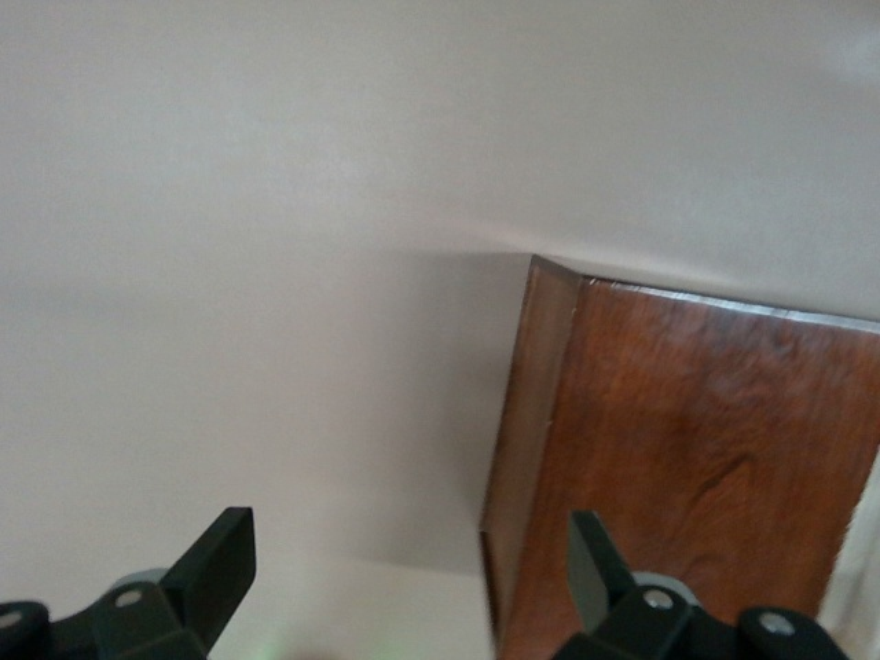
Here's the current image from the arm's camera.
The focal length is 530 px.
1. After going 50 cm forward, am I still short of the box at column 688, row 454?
no
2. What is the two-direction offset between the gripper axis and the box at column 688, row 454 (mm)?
right by 199 mm, down by 51 mm
